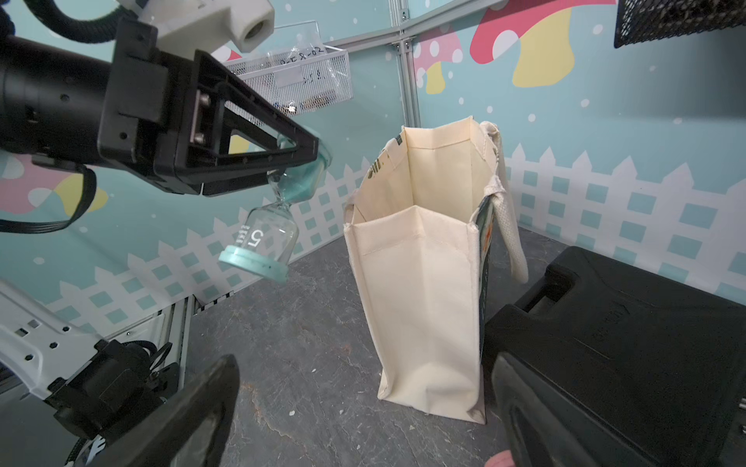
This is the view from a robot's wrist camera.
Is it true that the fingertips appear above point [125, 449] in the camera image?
Yes.
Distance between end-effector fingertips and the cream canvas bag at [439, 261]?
5.7 in from the fingertips.
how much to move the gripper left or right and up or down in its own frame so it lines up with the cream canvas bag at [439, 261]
Move 2.4 in right and 1.5 in down.
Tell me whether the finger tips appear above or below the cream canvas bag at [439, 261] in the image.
The finger tips appear below the cream canvas bag at [439, 261] in the image.
